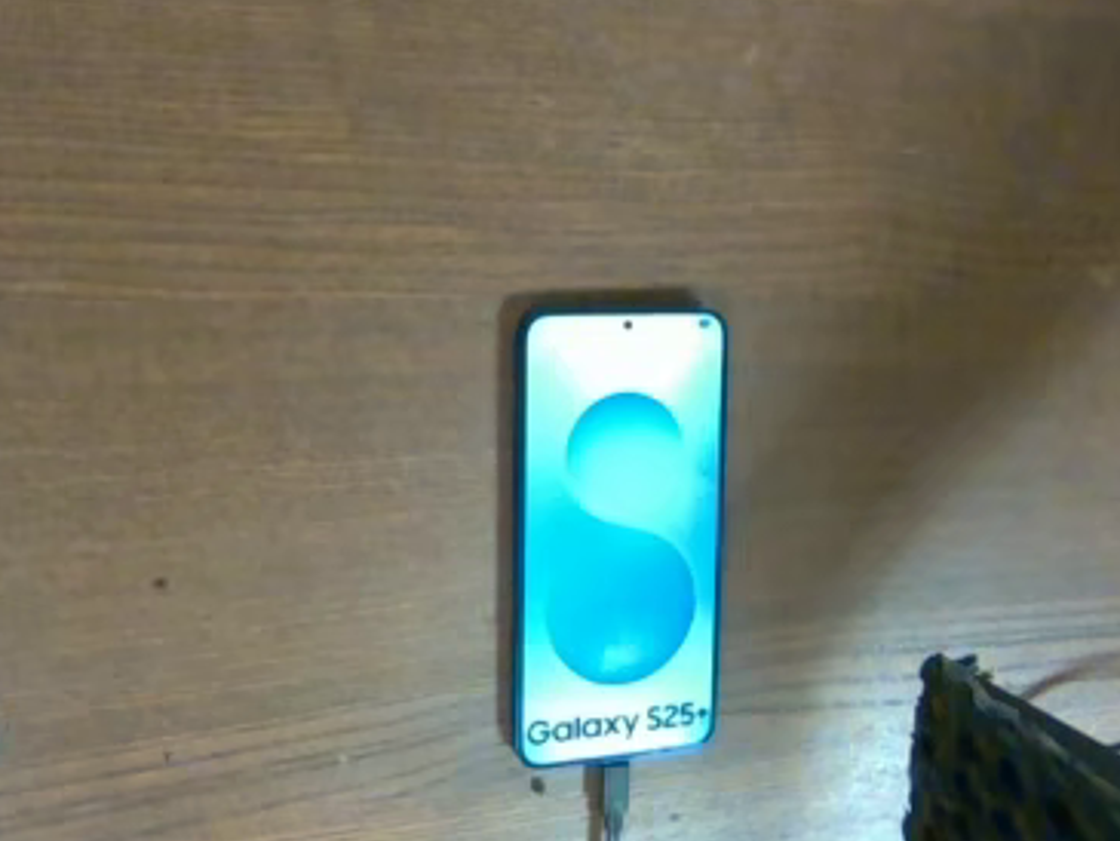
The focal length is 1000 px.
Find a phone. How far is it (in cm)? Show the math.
Location: (624, 372)
Opposite edges: (617, 757), (621, 312)
Apparent size = √((621 - 617)² + (757 - 312)²) = 445 px
Actual size ≈ 15.7 cm
Depth = focal length × actual size / apparent size = 1000 × 15.7 / 445 = 35.3 cm
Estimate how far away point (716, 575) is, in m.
0.35
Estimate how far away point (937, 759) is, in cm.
9.3
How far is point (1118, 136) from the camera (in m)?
0.40
